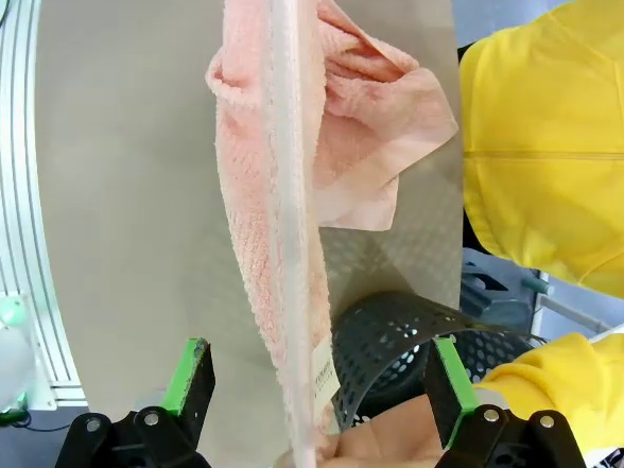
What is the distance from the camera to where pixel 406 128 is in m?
0.456

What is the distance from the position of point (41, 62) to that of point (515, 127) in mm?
626

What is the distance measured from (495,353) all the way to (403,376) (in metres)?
0.179

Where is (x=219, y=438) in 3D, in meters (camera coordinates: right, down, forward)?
(-0.145, 0.319, 0.531)

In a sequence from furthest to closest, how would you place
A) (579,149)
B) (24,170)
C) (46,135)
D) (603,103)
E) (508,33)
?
1. (24,170)
2. (508,33)
3. (46,135)
4. (579,149)
5. (603,103)

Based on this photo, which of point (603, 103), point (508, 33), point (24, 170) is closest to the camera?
point (603, 103)

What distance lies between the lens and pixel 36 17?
1.541ft

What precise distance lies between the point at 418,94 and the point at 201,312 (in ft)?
1.246

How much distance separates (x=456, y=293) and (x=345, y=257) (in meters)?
0.204

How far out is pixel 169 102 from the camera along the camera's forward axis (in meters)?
0.435

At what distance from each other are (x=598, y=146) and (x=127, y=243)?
56.7cm

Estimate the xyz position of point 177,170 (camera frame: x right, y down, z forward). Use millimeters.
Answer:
(-166, -80, 453)

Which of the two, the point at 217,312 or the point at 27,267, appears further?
the point at 27,267

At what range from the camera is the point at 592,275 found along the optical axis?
1.303 ft

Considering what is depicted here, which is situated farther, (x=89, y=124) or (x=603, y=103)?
(x=89, y=124)

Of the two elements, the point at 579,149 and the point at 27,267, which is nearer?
the point at 579,149

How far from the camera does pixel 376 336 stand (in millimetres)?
406

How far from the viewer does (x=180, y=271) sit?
0.475 meters

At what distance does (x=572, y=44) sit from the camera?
339 mm

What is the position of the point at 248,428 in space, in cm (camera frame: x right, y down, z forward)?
(-9.7, 30.0, 53.8)

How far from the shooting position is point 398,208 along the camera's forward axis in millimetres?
531

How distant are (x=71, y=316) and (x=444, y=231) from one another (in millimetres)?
550

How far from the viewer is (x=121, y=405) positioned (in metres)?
0.485
